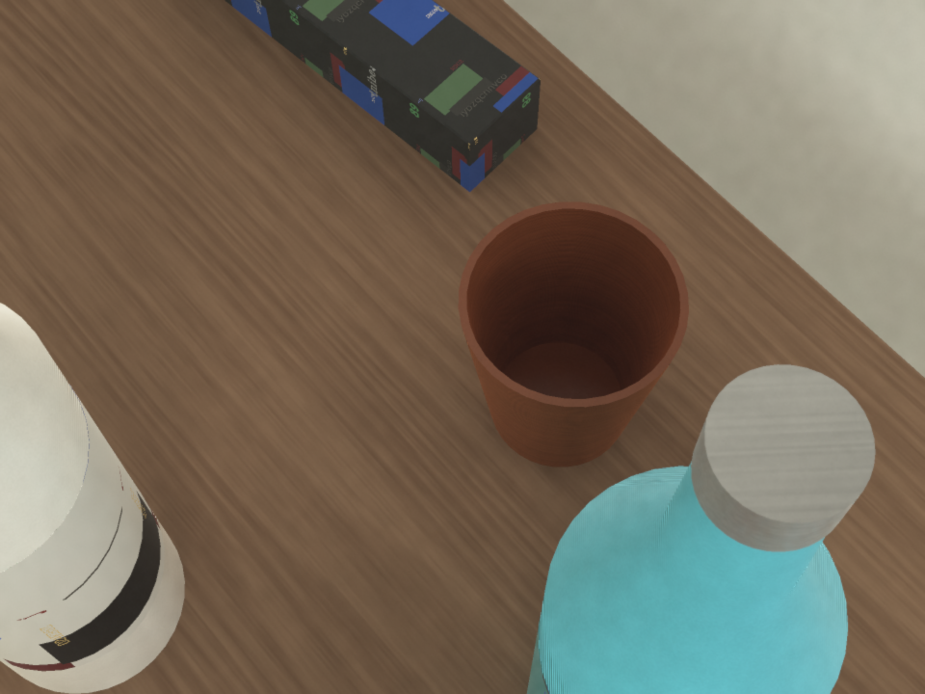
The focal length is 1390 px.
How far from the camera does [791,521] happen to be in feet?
0.786

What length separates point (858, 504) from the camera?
0.556m

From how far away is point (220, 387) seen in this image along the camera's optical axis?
22.82 inches

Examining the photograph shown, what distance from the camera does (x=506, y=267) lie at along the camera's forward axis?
524 mm

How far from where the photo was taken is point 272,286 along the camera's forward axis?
60.0cm

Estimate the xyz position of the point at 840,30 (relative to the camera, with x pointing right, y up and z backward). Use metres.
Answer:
(0.189, 0.158, -0.697)

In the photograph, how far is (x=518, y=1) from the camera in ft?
3.100

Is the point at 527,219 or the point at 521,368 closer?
the point at 527,219

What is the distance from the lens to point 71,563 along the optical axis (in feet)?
1.375

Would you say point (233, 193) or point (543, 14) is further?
point (543, 14)

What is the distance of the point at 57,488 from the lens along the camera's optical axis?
1.266ft

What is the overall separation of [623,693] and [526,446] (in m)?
0.223

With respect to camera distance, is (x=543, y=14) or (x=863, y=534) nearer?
(x=863, y=534)

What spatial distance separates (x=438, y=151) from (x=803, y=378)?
0.378 m

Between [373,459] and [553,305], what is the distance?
0.096 meters

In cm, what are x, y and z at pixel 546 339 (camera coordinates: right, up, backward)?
(3.5, 0.3, -58.1)

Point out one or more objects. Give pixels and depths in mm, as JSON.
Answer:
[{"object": "cup", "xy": [570, 326], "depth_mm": 572}]

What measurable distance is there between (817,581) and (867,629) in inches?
9.36
